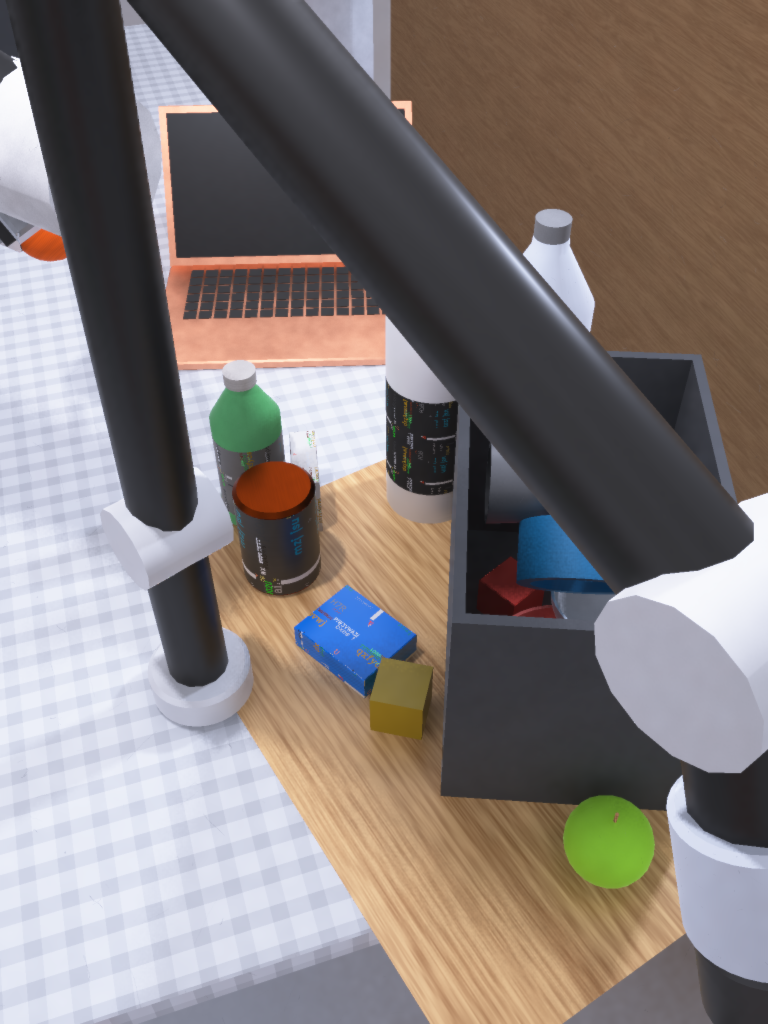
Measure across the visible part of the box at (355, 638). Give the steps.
Real span ≈ 7.2 cm
Edge pixels: (330, 671), (379, 608)
Span in pixels = √((379 - 330)² + (671 - 608)²) = 80 px
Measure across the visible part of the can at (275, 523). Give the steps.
Real span ≈ 12.5 cm
Edge pixels: (271, 461), (281, 594)
Span in pixels = √((281 - 271)² + (594 - 461)²) = 133 px
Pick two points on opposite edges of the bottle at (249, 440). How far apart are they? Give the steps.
Real span ≈ 6.4 cm
Edge pixels: (214, 446), (282, 435)
Span in pixels = √((282 - 214)² + (446 - 435)²) = 69 px
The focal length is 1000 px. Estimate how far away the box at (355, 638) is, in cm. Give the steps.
Distance from the camera = focal length × real span / span in pixels = 1000 × 7.2 / 80 = 90.0 cm
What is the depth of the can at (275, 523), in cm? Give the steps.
Distance from the camera = focal length × real span / span in pixels = 1000 × 12.5 / 133 = 94.0 cm
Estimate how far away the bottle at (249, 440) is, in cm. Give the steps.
Distance from the camera = focal length × real span / span in pixels = 1000 × 6.4 / 69 = 92.8 cm
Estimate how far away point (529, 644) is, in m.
0.652
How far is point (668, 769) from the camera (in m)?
0.745
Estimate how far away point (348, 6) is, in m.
2.290
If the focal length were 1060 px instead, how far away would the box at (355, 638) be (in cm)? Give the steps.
Distance from the camera = focal length × real span / span in pixels = 1060 × 7.2 / 80 = 95.4 cm
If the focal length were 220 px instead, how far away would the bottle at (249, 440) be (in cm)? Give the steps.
Distance from the camera = focal length × real span / span in pixels = 220 × 6.4 / 69 = 20.4 cm
